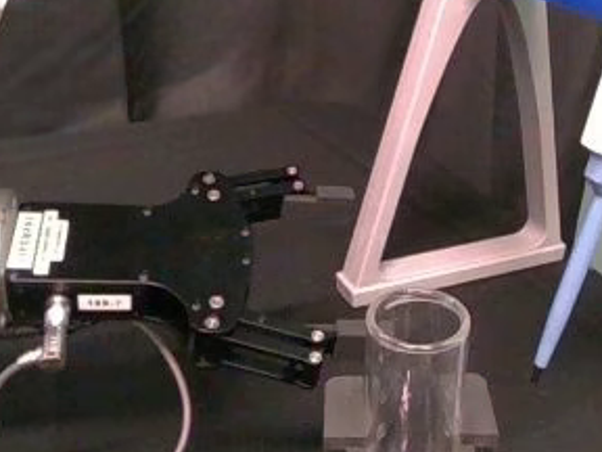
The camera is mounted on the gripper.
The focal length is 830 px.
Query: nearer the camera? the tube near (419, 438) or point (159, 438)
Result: tube near (419, 438)
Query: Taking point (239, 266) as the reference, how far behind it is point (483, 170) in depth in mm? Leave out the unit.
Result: 570
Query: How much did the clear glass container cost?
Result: The photo doesn't show a price, so I can't tell what it cost.
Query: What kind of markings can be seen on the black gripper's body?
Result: It has white stickers with dark printed characters on them.
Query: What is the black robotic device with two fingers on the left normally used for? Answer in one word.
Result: Gripping
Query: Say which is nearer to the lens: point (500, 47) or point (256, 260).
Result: point (256, 260)
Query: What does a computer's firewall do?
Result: Blocks unwanted network traffic
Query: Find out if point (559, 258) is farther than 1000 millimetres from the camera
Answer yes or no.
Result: no
